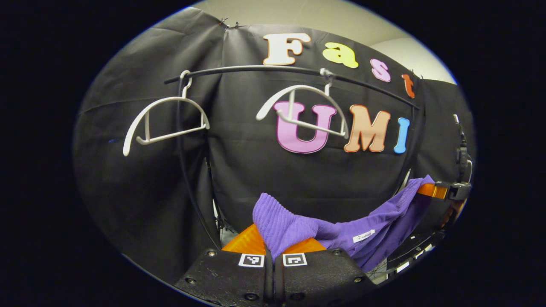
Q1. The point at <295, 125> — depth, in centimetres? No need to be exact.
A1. 65 cm

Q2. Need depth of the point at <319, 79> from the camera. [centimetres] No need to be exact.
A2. 56 cm

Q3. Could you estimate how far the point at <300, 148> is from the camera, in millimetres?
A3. 685 mm

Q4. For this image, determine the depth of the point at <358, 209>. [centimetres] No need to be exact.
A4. 78 cm

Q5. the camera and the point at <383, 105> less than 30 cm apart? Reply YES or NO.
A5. NO

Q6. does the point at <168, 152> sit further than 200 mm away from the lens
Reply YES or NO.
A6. YES

